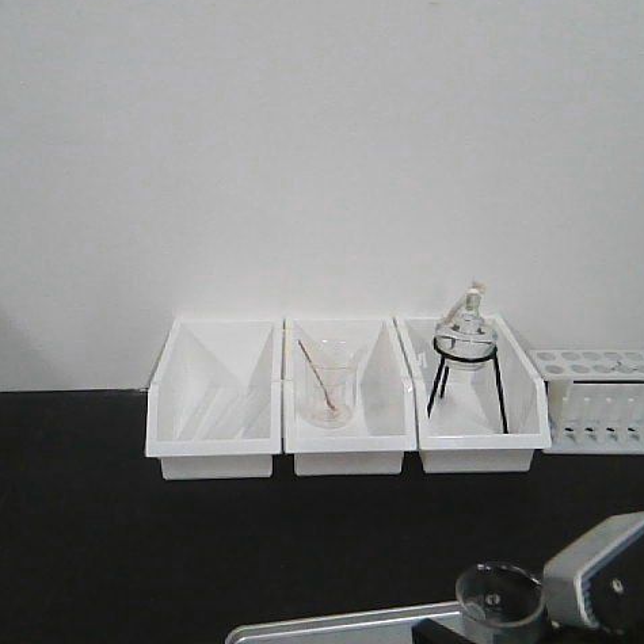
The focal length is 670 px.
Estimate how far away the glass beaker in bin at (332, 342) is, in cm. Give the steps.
Opposite edges: (301, 340), (364, 345)
Actual size ≈ 9.1 cm
Size in pixels = √((364 - 301)² + (345 - 340)²) = 63 px
Depth = focal length × actual size / size in pixels = 670 × 9.1 / 63 = 96.8 cm
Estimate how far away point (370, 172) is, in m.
0.877
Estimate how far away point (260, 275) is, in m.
0.933
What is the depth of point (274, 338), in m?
0.939
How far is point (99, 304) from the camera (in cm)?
93.8
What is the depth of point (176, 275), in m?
0.921
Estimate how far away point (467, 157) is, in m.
0.871
